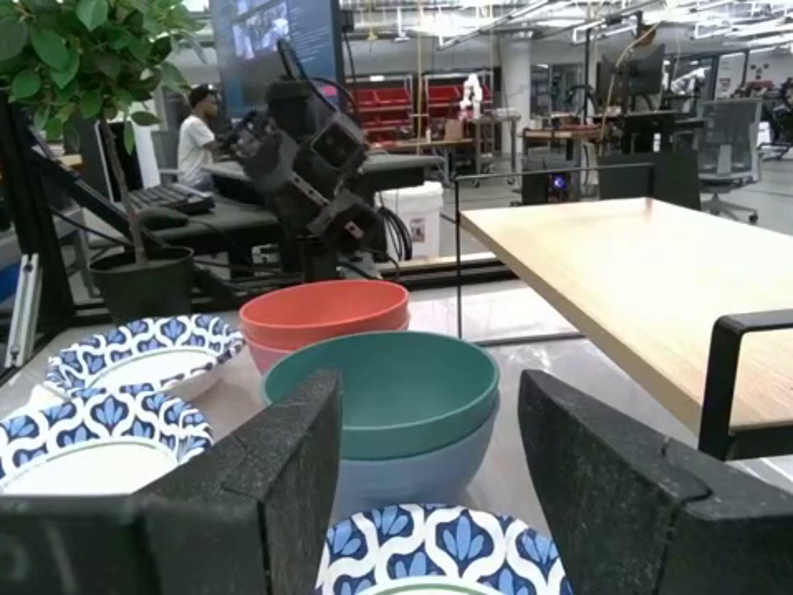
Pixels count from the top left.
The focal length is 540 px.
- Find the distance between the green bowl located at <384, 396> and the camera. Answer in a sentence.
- The estimated depth of the green bowl located at <384, 396> from the camera is 40.4 centimeters.
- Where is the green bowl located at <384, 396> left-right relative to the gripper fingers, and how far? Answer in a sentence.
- With respect to the gripper tips, the lateral displacement of the green bowl located at <384, 396> is 0.4 centimeters to the left.
